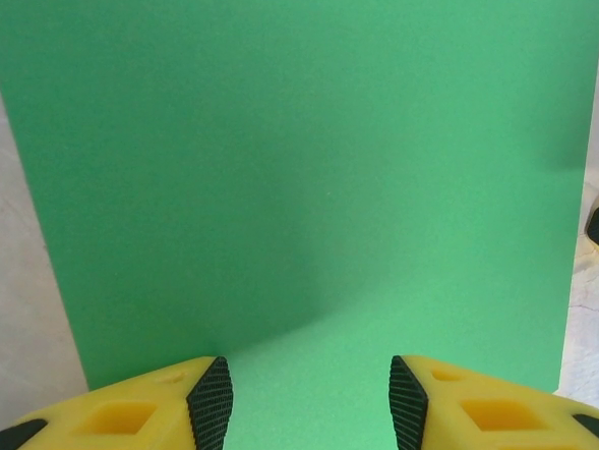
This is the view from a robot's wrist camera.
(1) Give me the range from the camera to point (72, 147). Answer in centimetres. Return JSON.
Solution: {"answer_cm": 6.8}
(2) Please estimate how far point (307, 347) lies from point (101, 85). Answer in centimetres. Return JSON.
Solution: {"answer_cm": 7.9}
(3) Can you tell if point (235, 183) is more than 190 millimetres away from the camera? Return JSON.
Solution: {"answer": false}
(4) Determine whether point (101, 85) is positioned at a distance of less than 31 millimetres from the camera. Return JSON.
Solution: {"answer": false}
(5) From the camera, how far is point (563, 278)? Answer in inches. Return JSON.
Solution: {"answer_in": 6.9}
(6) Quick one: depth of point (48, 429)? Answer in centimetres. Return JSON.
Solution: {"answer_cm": 6.1}
